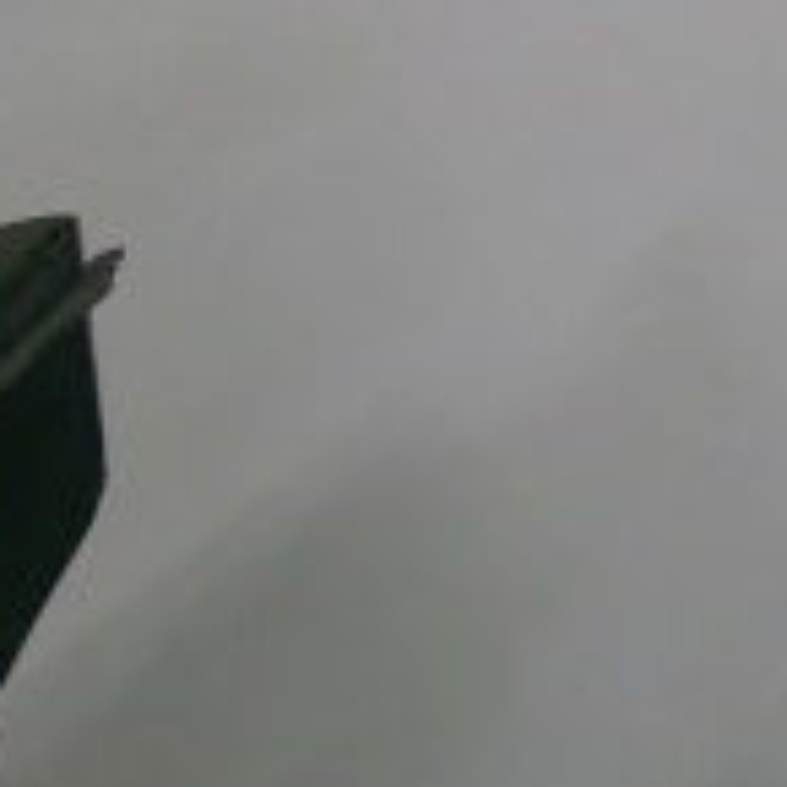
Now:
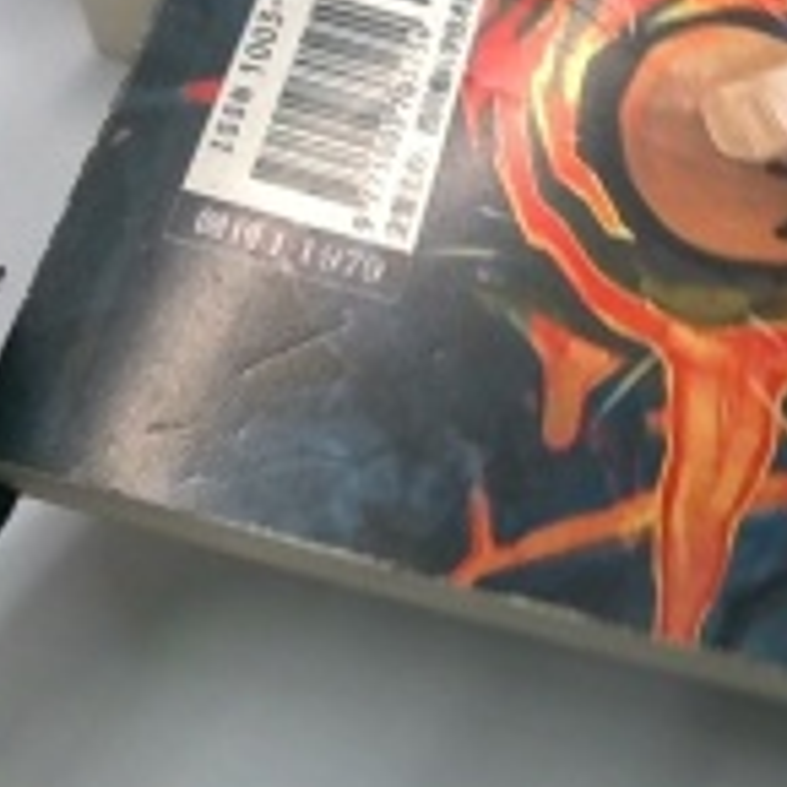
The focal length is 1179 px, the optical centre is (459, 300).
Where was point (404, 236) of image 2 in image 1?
out of view
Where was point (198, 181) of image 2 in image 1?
out of view
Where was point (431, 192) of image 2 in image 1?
out of view
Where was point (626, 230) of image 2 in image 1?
out of view
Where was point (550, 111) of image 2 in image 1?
out of view
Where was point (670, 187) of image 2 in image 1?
out of view
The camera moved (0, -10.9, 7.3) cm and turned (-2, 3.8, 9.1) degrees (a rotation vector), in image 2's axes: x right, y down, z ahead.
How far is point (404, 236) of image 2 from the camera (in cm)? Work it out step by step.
Match in image 1: out of view, so can't triangulate
Depth ≈ 8.9 cm
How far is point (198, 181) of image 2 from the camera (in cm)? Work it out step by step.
Match in image 1: out of view, so can't triangulate
Depth ≈ 9.0 cm
